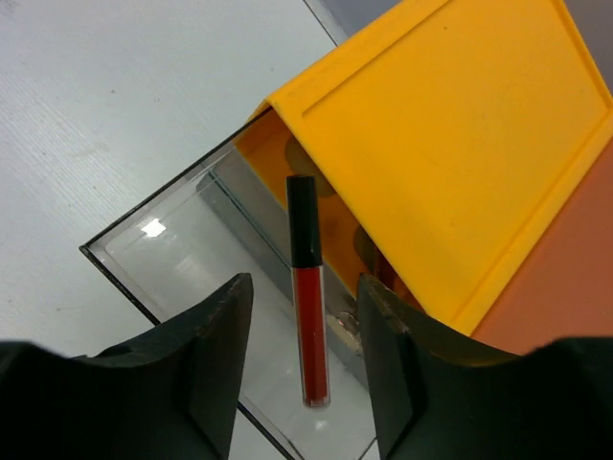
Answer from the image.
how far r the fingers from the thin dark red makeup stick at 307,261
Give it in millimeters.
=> 9 millimeters
